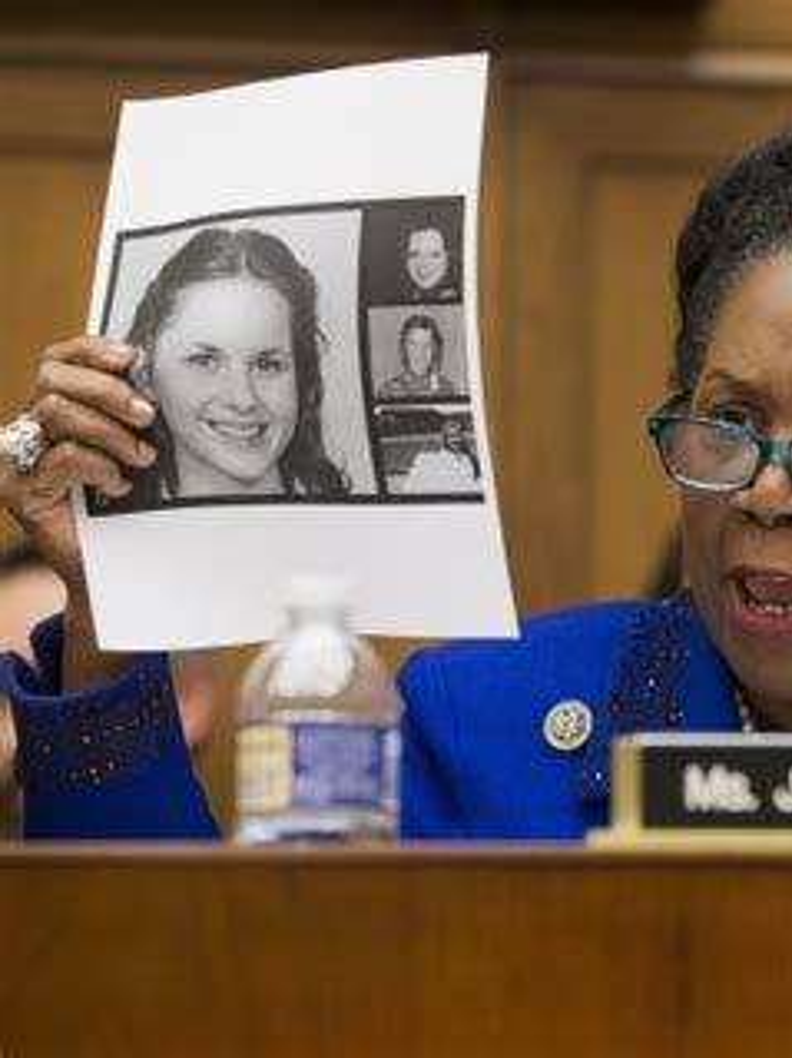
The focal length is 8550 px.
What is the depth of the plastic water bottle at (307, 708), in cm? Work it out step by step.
Edges: (321, 573), (316, 842)
Actual size ~ 13.2 cm
Apparent size = sqrt((321 - 316)**2 + (842 - 573)**2) = 269 px
Distance = focal length * actual size / apparent size = 8550 * 13.2 / 269 = 419.6 cm
